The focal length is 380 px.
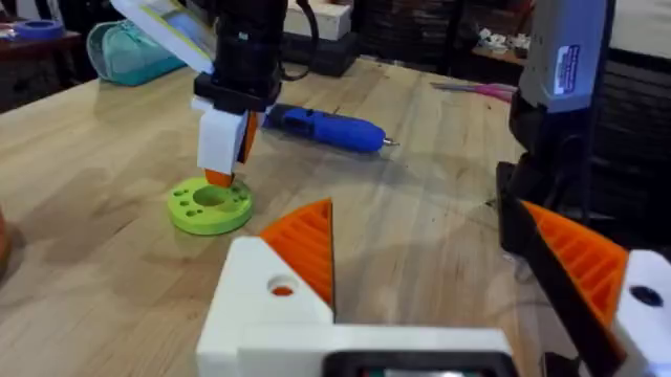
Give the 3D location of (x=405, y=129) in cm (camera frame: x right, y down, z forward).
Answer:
(12.6, -10.9, 66.2)

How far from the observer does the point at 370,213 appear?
45.8 cm

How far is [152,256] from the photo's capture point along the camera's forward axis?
36.7cm

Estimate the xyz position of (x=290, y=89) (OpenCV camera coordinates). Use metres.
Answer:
(-0.082, -0.203, 0.752)

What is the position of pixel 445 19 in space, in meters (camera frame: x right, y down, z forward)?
(0.567, -0.873, 1.925)

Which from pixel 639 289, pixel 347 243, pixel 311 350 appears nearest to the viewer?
pixel 311 350

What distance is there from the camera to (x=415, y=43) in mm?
2024

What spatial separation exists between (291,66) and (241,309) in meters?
0.832

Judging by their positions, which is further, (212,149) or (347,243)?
(347,243)

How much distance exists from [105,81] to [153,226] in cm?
43.6

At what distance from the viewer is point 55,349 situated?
11.14 inches

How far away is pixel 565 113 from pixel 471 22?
1.721m

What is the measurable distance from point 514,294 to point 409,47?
1.900 m

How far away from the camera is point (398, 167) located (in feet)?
1.822

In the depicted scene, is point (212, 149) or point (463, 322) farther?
point (212, 149)

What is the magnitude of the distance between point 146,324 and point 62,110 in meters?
0.443

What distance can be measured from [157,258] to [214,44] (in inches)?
8.42

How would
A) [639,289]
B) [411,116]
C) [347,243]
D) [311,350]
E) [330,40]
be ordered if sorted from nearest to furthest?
1. [311,350]
2. [639,289]
3. [347,243]
4. [411,116]
5. [330,40]

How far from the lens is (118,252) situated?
0.364 meters

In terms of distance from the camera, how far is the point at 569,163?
0.401 m

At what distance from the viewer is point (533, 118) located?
1.303 feet

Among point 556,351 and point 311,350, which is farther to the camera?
point 556,351

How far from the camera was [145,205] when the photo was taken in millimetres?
423
